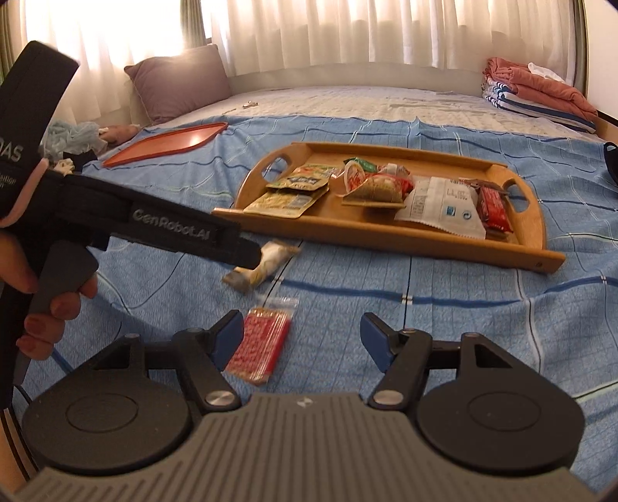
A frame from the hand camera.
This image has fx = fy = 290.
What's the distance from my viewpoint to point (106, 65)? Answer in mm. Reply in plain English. Looks like 915 millimeters.
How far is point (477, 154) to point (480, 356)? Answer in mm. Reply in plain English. Looks like 527 millimeters.
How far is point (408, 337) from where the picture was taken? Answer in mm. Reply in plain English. It's 87 millimeters away.
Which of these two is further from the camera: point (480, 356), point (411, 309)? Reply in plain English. I'd go with point (411, 309).
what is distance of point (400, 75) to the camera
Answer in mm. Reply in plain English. Roughly 1328 millimeters.
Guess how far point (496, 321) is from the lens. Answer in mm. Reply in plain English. Close to 178 millimeters.
